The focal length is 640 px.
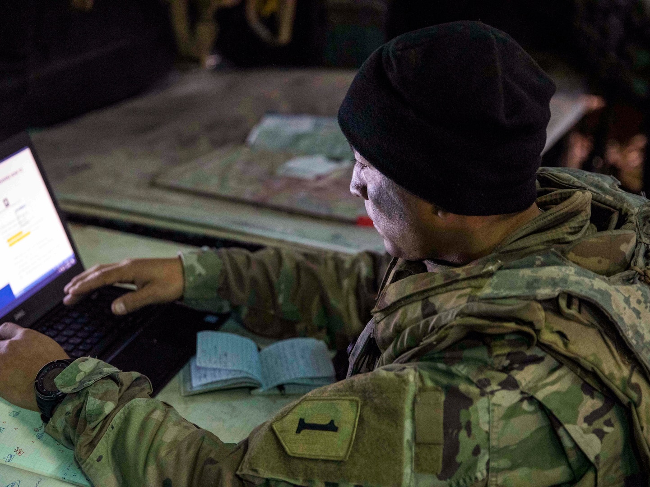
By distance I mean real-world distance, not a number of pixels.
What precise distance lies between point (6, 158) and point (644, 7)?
7.75ft

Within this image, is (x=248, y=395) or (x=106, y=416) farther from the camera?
(x=248, y=395)

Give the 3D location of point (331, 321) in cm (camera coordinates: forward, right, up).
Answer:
(112, 1, -14)

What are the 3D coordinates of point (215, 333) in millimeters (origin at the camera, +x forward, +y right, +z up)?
(1054, -182, -149)

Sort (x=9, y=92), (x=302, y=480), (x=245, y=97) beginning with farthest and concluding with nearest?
(x=245, y=97)
(x=9, y=92)
(x=302, y=480)

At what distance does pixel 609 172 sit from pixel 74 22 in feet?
7.40

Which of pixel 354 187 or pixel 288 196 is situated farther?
pixel 288 196

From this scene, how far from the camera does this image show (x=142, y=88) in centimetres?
266

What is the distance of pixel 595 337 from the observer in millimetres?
669

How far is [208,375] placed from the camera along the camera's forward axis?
965mm

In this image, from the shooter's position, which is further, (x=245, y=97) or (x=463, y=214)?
(x=245, y=97)

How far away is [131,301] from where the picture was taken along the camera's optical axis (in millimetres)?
1046

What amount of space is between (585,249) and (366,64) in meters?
0.33

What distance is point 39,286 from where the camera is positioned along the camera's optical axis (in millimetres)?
1063

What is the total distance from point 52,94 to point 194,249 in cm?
120

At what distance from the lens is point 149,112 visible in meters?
2.37

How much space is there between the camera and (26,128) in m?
2.12

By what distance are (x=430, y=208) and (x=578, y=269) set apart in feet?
0.58

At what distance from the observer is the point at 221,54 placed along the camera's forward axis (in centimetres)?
304

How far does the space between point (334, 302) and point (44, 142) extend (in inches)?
53.4

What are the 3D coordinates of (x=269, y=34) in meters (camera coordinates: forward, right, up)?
(2.09, -0.18, 0.69)

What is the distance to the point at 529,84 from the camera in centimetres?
68

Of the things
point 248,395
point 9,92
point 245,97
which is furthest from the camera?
point 245,97
